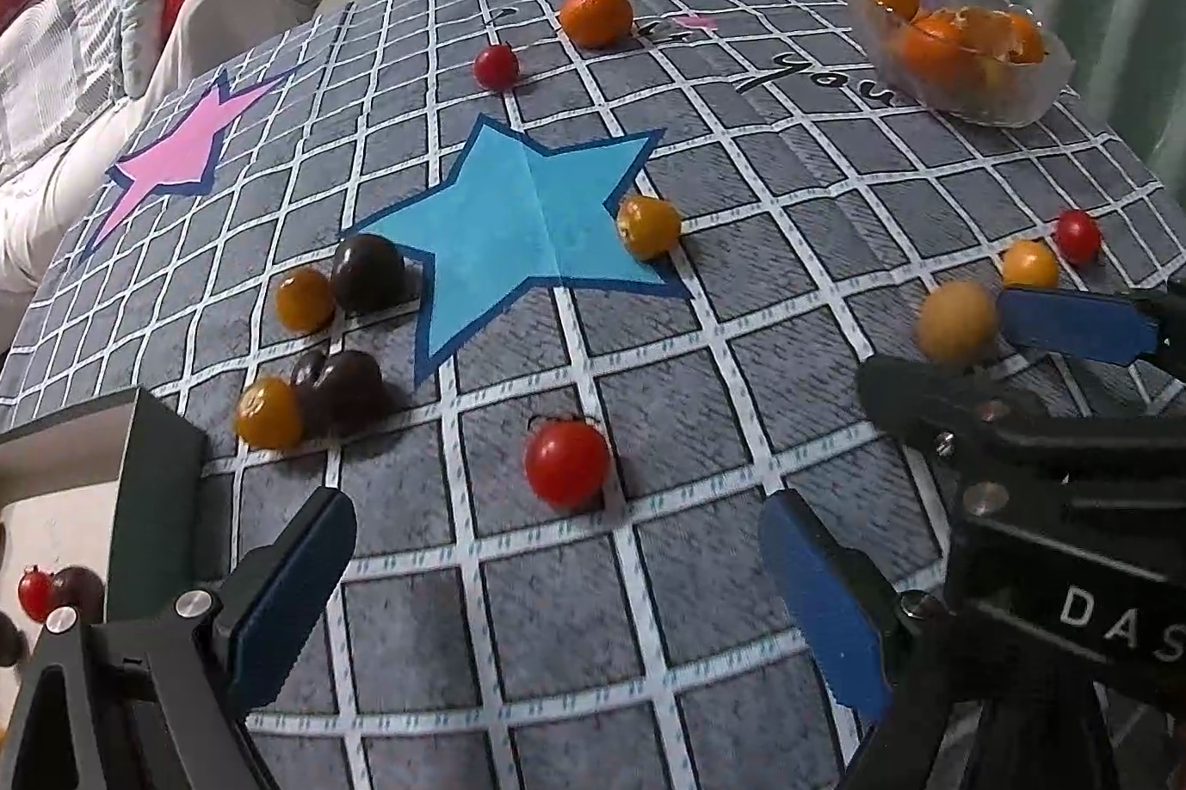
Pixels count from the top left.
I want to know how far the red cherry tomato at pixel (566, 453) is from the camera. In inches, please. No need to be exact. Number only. 5
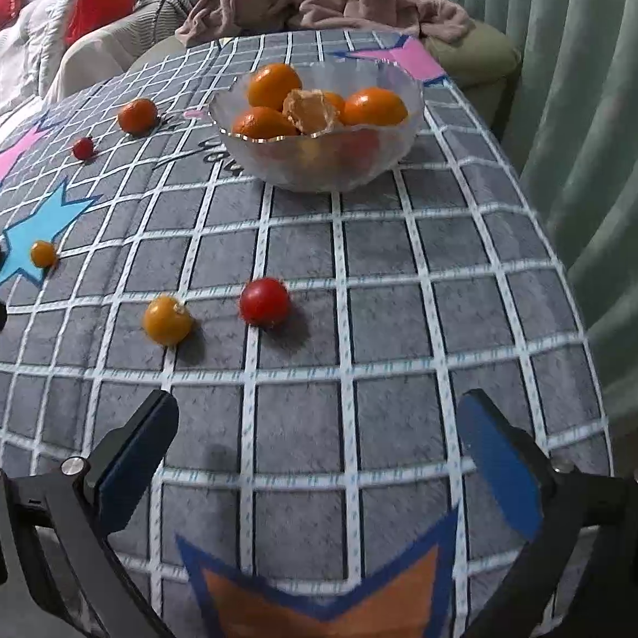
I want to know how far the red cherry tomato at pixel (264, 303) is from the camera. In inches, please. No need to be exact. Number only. 5
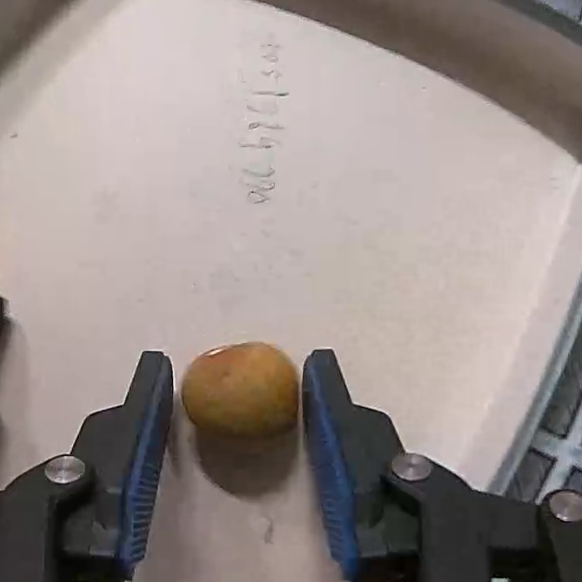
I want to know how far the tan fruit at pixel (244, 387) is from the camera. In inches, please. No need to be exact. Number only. 4
